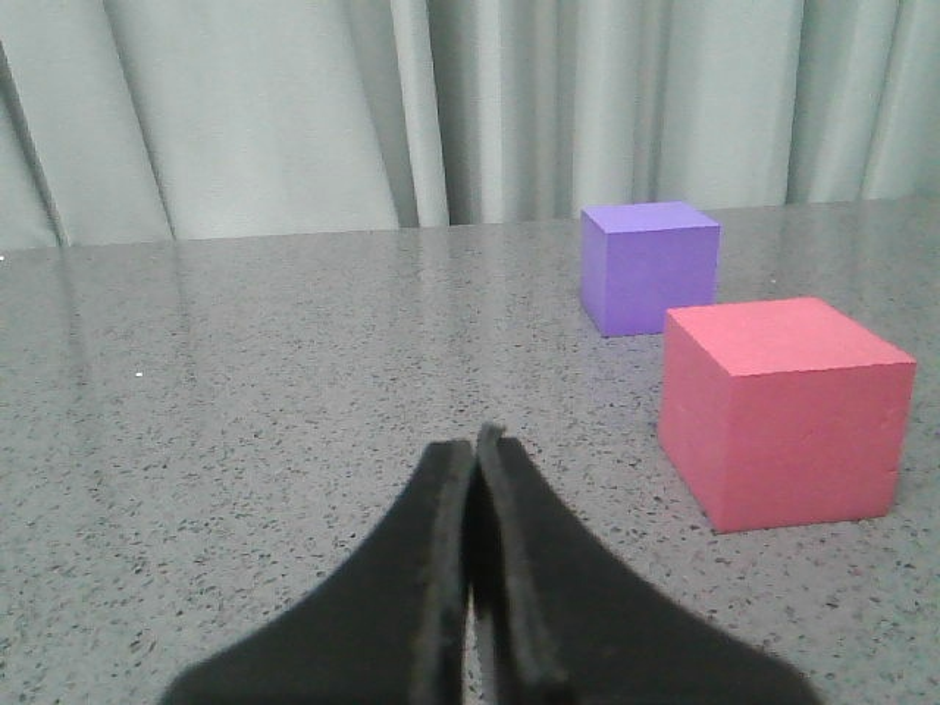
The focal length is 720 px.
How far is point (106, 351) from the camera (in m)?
0.412
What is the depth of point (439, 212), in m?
0.650
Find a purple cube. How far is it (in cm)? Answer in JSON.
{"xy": [648, 253], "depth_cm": 38.0}
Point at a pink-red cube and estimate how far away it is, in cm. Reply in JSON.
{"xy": [787, 397], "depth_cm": 22.4}
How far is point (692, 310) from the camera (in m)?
0.271
